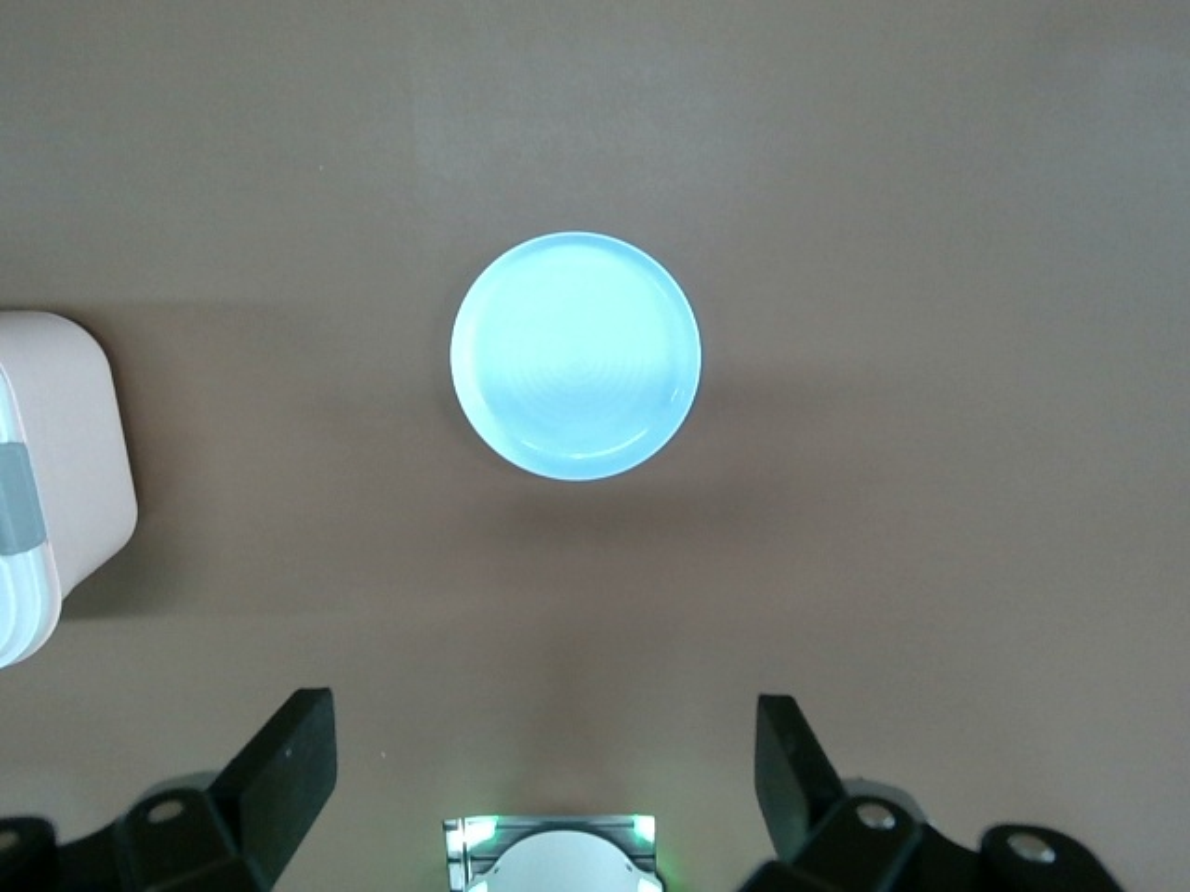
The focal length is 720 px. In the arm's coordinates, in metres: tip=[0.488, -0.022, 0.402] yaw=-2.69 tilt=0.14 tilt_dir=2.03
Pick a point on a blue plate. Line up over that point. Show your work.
Blue plate: pixel (577, 352)
Where the gripper would land: (579, 396)
Error right in the picture ≈ -0.001 m
Error up in the picture ≈ 0.035 m
Picture right, in the arm's axes = (cos(yaw), sin(yaw)) = (cos(-2.69), sin(-2.69)) = (-0.900, -0.436)
Picture up, in the arm's axes = (-sin(yaw), cos(yaw)) = (0.436, -0.900)
Move = error right * picture right + error up * picture up = -0.001 * (-0.900, -0.436) + 0.035 * (0.436, -0.900) = (0.016, -0.031) m
Target = tip + move = (0.488, -0.022) + (0.016, -0.031) = (0.504, -0.053) m
Length of the move = sqrt(0.016^2 + (-0.031)^2) = 0.035 m
Lined up already (within 0.02 m)? 0.035 >= 0.02, so no
